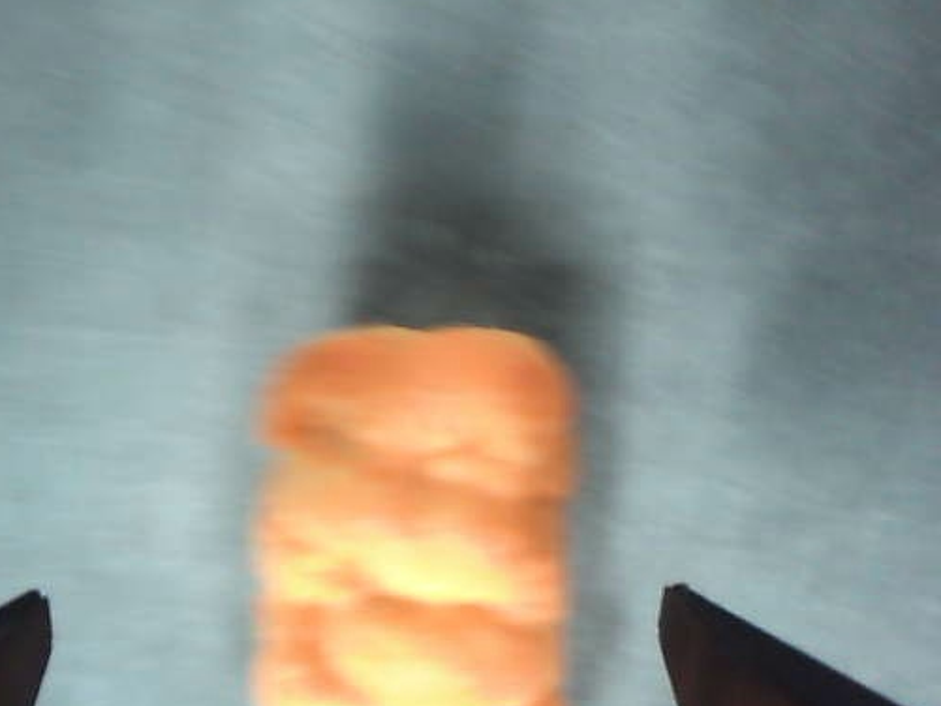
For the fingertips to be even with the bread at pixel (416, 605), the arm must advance 0.9 cm.
